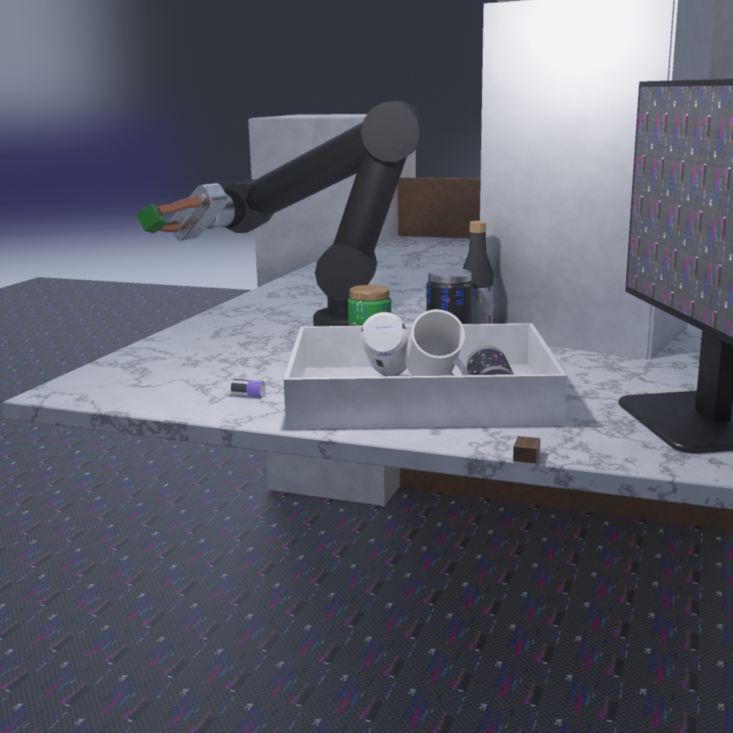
camera depth of pixel (479, 275): 1.66 meters
the block @ (526, 449) depth from viewpoint: 1.18 meters
the jar @ (385, 343) → the mug @ (435, 341) length: 0.09 meters
lens-to-pixel (617, 55) distance: 1.51 meters
the battery @ (248, 388) range from camera: 1.44 meters
estimated 3D distance, the block @ (526, 449) to the battery @ (248, 388): 0.48 meters
